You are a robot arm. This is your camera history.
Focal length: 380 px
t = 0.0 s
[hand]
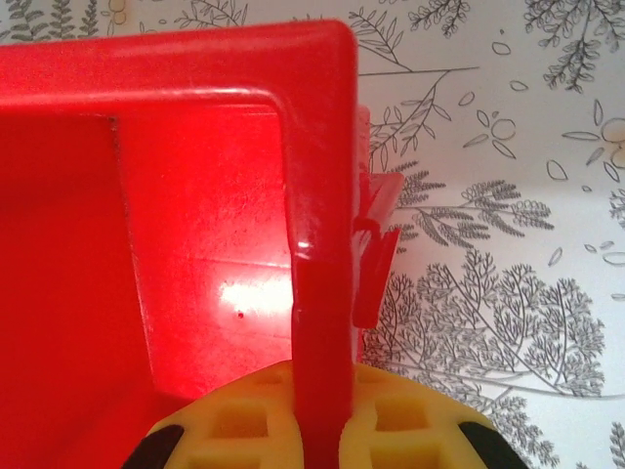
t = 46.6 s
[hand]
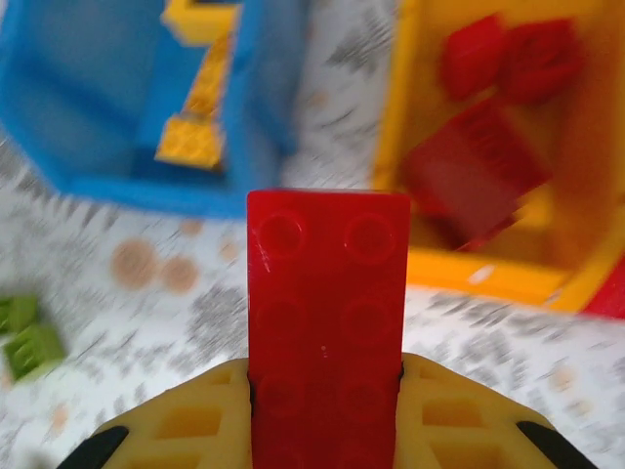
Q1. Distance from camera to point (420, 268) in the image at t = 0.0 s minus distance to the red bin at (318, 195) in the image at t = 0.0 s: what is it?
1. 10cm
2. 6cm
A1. 1

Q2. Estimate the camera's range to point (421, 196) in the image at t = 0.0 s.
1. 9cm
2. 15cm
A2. 2

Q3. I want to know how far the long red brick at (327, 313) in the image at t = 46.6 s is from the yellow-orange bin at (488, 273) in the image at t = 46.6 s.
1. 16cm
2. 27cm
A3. 1

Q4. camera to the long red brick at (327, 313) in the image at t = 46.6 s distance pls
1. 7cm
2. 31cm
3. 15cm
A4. 1

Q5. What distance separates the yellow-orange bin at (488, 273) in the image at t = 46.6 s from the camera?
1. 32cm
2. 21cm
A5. 2

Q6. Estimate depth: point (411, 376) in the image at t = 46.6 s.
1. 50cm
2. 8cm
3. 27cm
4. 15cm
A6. 2

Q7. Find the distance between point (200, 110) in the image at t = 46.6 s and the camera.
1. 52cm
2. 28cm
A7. 2

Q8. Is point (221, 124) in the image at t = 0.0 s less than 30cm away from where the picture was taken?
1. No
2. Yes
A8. 2

